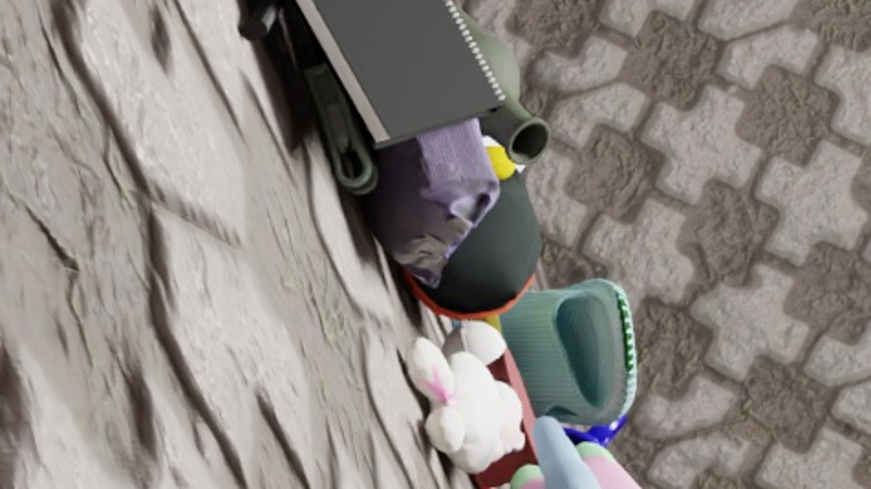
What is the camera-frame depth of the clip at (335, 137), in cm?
96.6
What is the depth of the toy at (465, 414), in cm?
102.2
